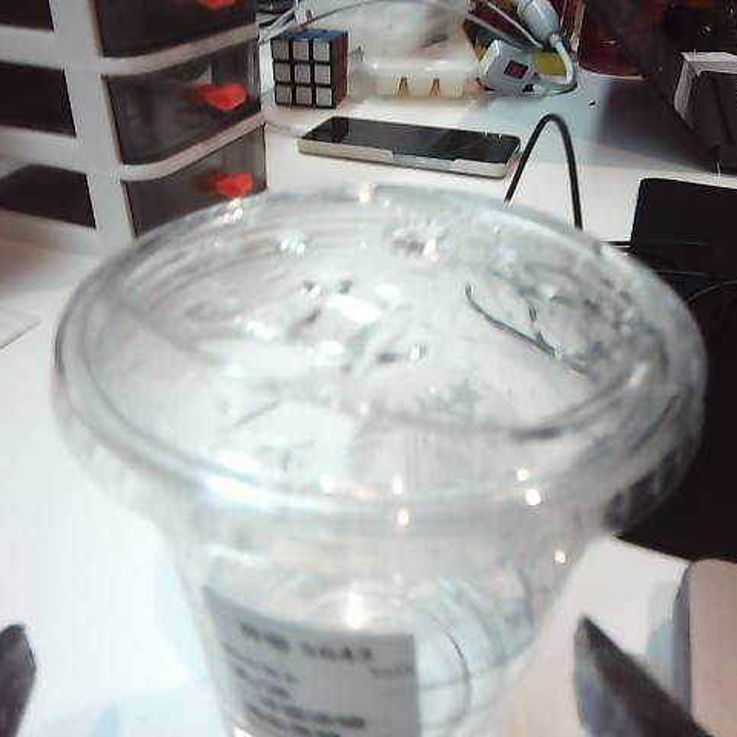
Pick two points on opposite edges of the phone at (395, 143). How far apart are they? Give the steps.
Physical span ≈ 16.1 cm
Edges: (307, 134), (516, 157)
Span in the image = √((516 - 307)² + (157 - 134)²) = 210 px
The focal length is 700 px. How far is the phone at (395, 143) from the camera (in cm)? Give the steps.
Distance from the camera = focal length · physical span / span in the image = 700 · 16.1 / 210 = 53.7 cm
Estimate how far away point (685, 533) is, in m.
0.22
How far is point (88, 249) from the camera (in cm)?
38.2
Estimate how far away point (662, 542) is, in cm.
22.4
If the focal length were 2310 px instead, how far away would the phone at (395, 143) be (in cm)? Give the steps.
Distance from the camera = focal length · physical span / span in the image = 2310 · 16.1 / 210 = 177.1 cm
